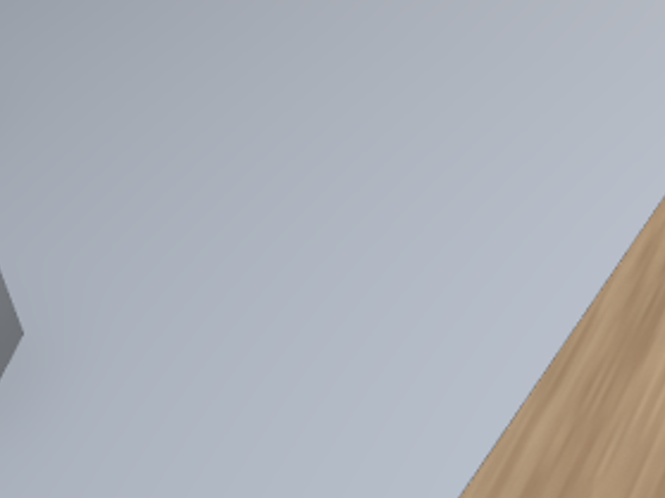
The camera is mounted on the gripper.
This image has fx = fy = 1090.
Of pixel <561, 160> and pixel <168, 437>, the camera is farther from pixel <561, 160>.
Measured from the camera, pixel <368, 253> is 16.7in away.
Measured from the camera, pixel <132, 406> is 14.6in away.
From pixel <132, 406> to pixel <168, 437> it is 0.8in.
